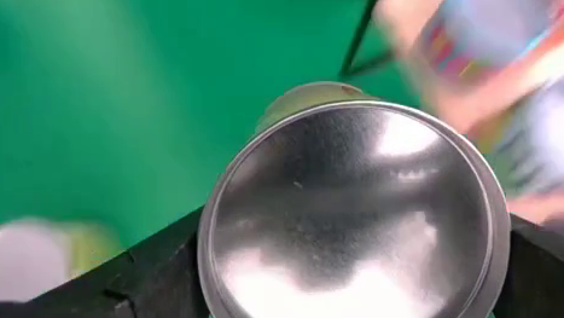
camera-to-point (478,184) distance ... 3 inches
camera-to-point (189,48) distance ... 18 inches
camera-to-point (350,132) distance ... 3 inches
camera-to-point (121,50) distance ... 18 inches
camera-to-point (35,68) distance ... 17 inches
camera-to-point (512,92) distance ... 11 inches
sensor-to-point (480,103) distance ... 11 inches
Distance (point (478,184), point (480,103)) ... 9 inches
